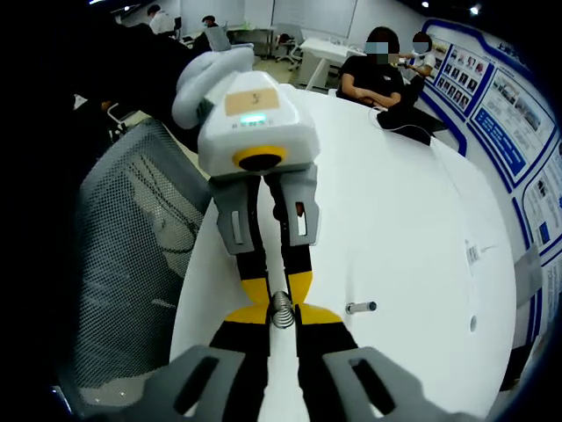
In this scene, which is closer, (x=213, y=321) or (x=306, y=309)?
(x=306, y=309)

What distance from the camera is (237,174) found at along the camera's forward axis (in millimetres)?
124

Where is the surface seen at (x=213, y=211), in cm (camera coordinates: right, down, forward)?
(-10.8, -0.9, 27.0)

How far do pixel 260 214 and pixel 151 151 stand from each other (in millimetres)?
182

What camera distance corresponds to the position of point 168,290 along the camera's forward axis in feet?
0.702

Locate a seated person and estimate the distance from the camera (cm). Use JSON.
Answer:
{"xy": [379, 78], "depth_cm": 75.7}

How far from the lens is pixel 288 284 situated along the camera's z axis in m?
0.144

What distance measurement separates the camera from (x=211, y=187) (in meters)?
0.133

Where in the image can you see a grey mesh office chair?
[133,238]

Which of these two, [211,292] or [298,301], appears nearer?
[298,301]

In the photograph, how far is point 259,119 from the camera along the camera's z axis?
0.073 metres

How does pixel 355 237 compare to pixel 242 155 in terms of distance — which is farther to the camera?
pixel 355 237

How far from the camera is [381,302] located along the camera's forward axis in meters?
0.225

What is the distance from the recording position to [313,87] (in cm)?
207.9

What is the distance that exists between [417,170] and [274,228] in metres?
0.407

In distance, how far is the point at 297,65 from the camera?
2.611 m

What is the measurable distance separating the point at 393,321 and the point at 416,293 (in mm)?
68

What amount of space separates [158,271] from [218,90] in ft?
0.762

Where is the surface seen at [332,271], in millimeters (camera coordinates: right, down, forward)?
(67, 75, 244)
